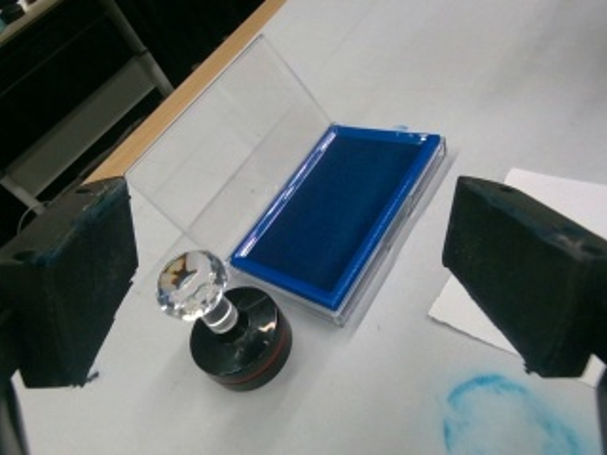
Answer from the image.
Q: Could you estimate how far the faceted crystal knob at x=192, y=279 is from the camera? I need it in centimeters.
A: 18.5 centimeters
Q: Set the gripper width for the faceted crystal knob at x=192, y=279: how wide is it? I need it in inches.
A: 1.3 inches
